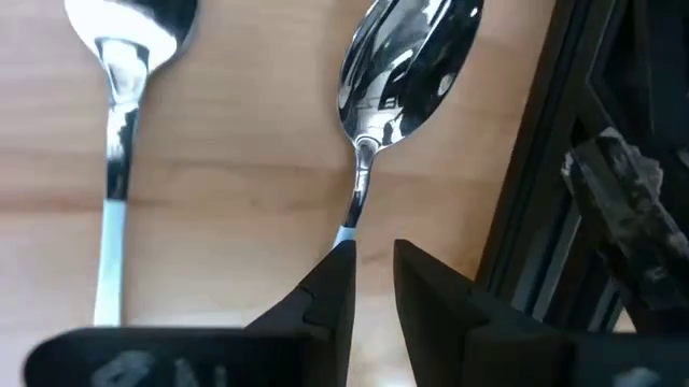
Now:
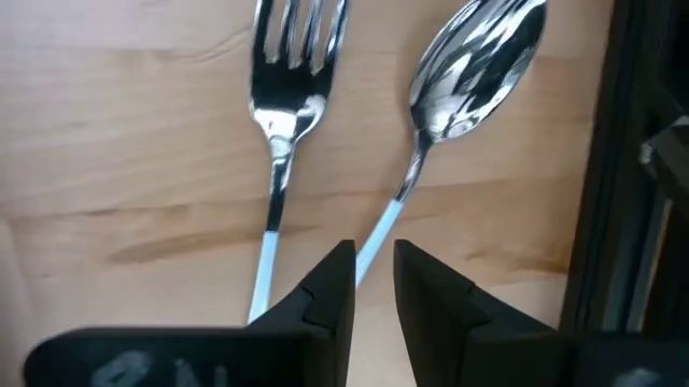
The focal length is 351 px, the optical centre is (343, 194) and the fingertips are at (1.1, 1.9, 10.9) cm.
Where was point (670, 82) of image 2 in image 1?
[603, 87]
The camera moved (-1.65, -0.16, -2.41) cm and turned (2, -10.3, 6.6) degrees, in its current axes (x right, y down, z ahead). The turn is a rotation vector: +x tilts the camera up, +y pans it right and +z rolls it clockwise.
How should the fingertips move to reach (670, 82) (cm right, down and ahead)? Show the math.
In image 1: (603, 87)
Lens distortion: small
Without the rotation = (603, 87) rotated by (-2, 10.3, -6.6) degrees = (696, 46)
Shift in y = 46 - 82 = -36 px
Pixels from centre = 46 - 194 = -148 px
Depth = (focal length × move down - pixels from centre × move ahead) / shift = (351 × (-0.16) - (-148) × (-2.41)) / (-36) = (-56.16 - 356.68) / (-36) = -412.84 / (-36) = 11.5 cm
Right of the camera = (x - centre x) × depth / focal length = (670 - 343) × 11.5 / 351 = 10.7 cm
Down from the camera = (y - centre y) × depth / focal length = (82 - 194) × 11.5 / 351 = -3.7 cm
Offset = (right, down, depth) - fingertips = (10.7, -3.7, 11.5) - (1.1, 1.9, 10.9) = (9.6, -5.6, 0.6) cm
Between the fingers? no
